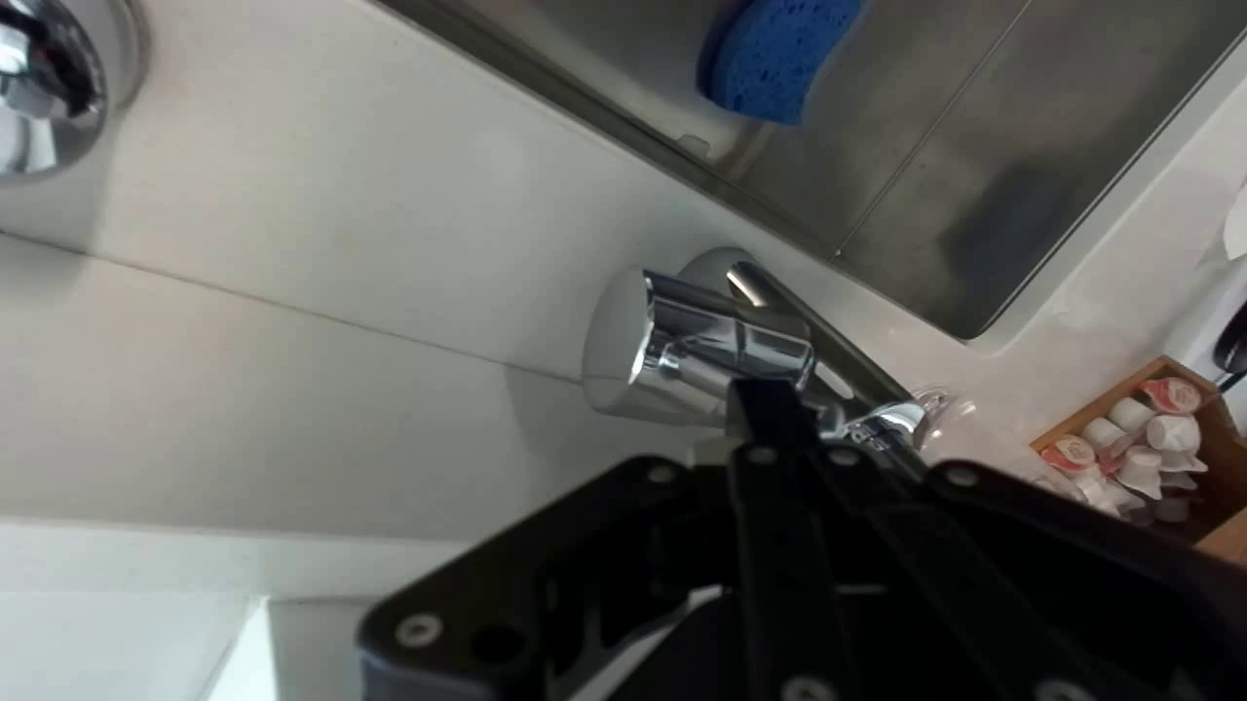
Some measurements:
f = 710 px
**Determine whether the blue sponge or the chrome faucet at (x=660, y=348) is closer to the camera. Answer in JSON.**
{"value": "chrome faucet"}

